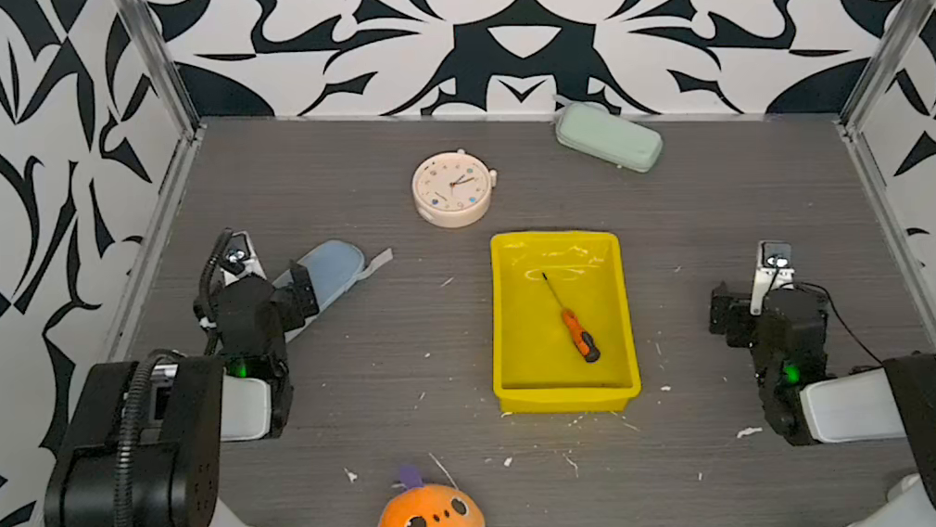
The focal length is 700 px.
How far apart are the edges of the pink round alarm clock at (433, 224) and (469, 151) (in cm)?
14.3
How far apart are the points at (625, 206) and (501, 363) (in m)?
0.384
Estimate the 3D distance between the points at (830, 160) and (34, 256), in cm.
121.6
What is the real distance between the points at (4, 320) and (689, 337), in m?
0.851
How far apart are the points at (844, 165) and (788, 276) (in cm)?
46.9
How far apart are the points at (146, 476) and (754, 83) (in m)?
1.103
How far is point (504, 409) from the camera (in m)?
0.892
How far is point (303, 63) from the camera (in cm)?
119.6
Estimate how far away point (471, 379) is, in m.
0.936
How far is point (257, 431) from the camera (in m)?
0.676
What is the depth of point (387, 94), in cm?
125.1
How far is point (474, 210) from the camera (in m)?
1.073
